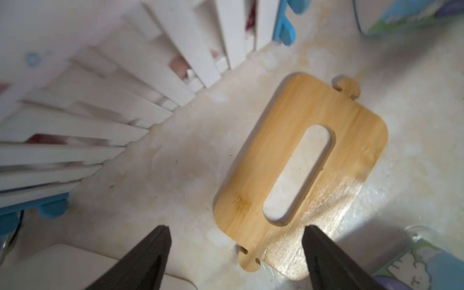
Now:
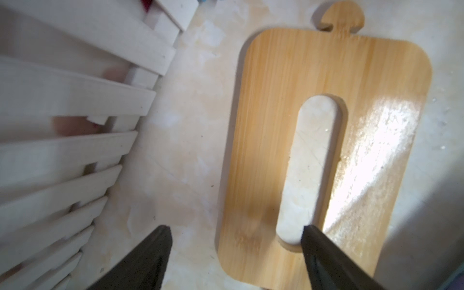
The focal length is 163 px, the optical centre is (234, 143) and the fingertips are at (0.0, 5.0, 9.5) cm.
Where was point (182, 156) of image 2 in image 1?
[217, 125]
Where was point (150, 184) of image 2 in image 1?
[185, 135]
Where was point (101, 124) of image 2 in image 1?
[189, 75]
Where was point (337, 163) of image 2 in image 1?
[319, 172]
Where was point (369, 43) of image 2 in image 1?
[358, 108]
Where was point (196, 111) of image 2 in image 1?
[240, 101]
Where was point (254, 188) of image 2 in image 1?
[260, 168]
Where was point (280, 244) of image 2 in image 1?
[263, 215]
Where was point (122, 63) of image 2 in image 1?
[221, 49]
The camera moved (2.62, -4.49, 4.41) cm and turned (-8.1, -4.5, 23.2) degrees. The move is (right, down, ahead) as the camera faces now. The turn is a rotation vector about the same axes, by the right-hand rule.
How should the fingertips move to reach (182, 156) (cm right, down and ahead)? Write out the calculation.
Match in image 1: (217, 125)
Lens distortion: small, but non-square pixels can throw off triangulation
Estimated depth ≈ 12.7 cm
Right of the camera = (x - centre x) · depth / focal length = (182 - 234) · 12.7 / 163 = -4.1 cm
Down from the camera = (y - centre y) · depth / focal length = (156 - 143) · 12.7 / 163 = 1.0 cm
From the fingertips = (right, down, depth) - fingertips = (-4.1, 1.0, 12.7) - (0.0, 5.0, 9.5) = (-4.1, -4.0, 3.2) cm
Is that point where the fingertips would close? no
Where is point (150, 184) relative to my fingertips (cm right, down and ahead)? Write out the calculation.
Match in image 1: (185, 135)
Lens distortion: small
With the camera's turn undone = (185, 135) rotated by (8.1, 4.5, -23.2) degrees = (194, 130)
Parallax in y = 130 - 184 = -54 px
Pixels from centre = 130 - 143 = -13 px
Depth = (focal length · move down - pixels from centre · move ahead) / parallax = (163 · (-4.49) - (-13) · 4.41) / (-54) = (-731.87 - (-57.33)) / (-54) = -674.54 / (-54) = 12.5 cm
Right of the camera ≈ -6.5 cm
Down from the camera ≈ 3.0 cm
From the fingertips = (right, down, depth) - fingertips = (-6.5, 3.0, 12.5) - (0.0, 5.0, 9.5) = (-6.5, -2.0, 3.0) cm
Is that point where the fingertips would close? no
